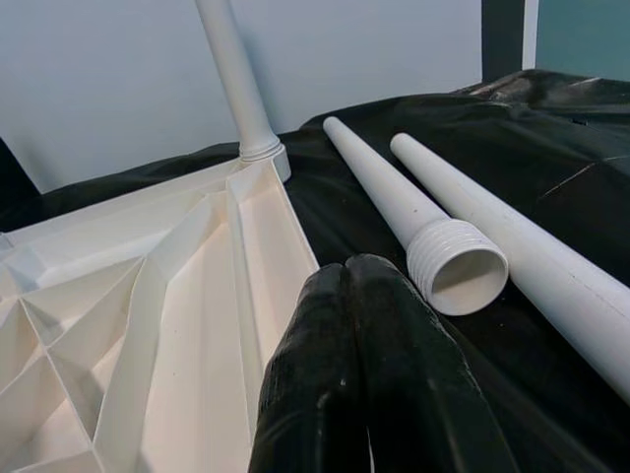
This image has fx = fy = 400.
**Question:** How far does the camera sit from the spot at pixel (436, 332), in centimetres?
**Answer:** 6.4cm

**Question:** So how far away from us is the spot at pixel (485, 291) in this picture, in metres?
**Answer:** 0.210m

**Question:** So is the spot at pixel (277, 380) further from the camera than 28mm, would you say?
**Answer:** Yes

